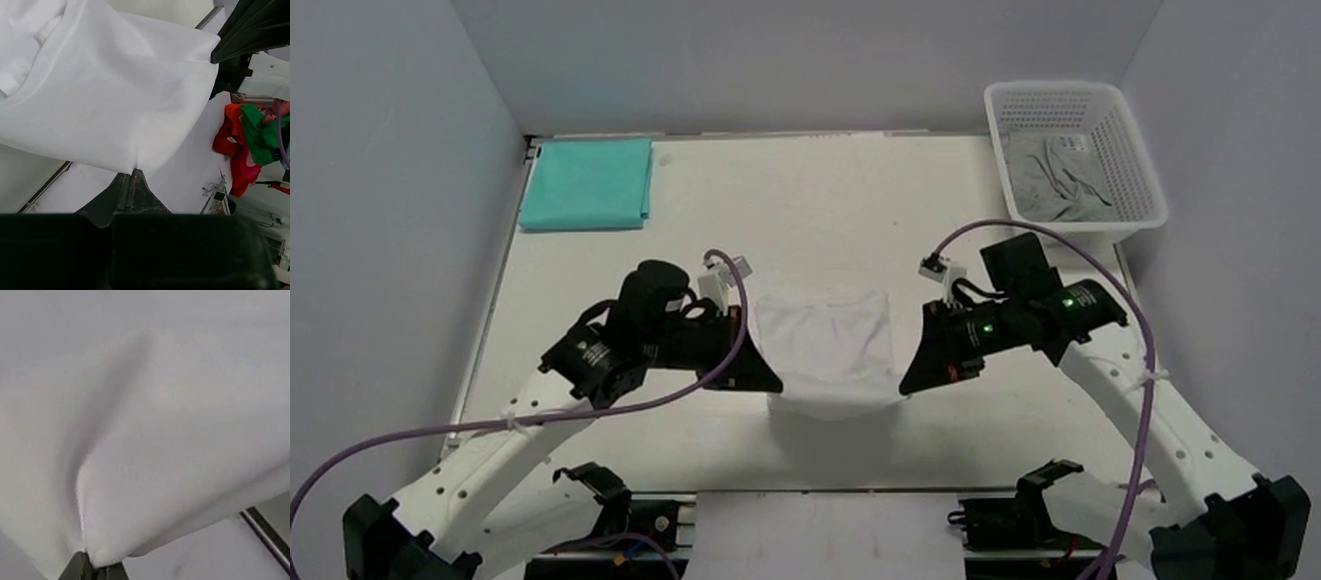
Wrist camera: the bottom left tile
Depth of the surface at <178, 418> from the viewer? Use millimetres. 174mm
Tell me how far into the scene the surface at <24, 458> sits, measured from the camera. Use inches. 6.1in
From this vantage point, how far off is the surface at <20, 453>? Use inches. 6.2in
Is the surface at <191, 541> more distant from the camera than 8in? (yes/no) yes
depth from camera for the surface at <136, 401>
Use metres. 0.178m
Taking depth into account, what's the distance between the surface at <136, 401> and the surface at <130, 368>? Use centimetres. 1.6cm
